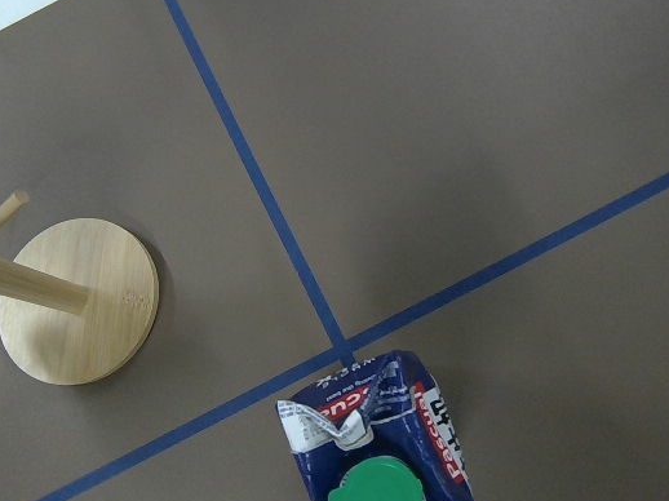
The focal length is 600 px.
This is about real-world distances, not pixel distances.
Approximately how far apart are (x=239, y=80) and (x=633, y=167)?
0.315m

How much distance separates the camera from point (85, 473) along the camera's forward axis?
43.9cm

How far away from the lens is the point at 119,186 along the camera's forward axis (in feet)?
1.608

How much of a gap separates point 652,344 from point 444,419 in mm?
202

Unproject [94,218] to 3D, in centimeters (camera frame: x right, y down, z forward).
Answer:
(-18.9, -2.5, 47.3)

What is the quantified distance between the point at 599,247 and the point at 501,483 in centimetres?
17.7

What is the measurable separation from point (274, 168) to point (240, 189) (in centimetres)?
3.1

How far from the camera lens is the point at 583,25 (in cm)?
47.1

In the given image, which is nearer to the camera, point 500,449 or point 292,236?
point 500,449

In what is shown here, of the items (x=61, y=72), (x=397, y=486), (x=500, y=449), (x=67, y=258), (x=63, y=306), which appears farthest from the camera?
(x=61, y=72)

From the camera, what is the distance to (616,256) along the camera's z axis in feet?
1.401

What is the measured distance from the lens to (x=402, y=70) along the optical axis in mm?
482

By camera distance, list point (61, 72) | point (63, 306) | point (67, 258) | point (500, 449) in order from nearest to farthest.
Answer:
1. point (500, 449)
2. point (63, 306)
3. point (67, 258)
4. point (61, 72)

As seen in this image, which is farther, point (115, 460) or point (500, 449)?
point (115, 460)

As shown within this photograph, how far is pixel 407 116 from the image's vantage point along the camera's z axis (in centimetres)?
47.2

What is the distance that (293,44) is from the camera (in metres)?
0.501

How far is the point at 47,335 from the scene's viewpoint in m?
0.454

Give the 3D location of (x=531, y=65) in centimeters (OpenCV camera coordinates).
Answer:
(15.4, -14.6, 46.9)

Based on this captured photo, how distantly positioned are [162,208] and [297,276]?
4.96 inches

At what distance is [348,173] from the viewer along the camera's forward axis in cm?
46.7

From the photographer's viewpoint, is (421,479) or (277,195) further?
(277,195)

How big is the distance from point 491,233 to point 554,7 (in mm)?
196

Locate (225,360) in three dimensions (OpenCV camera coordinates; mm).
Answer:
(-81, 81, 445)
